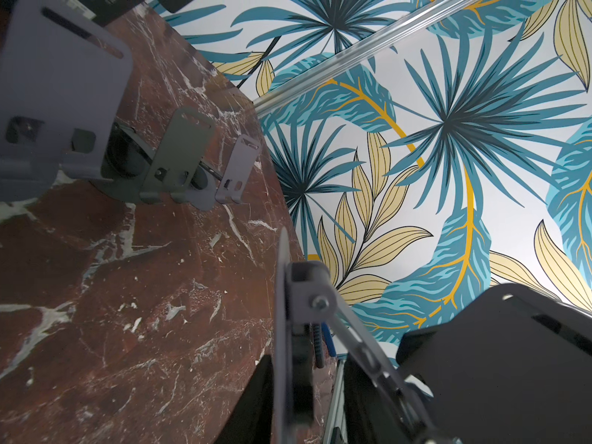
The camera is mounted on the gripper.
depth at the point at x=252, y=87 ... 68 cm.
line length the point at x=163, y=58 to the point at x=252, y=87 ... 33 cm.
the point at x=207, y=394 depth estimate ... 25 cm.
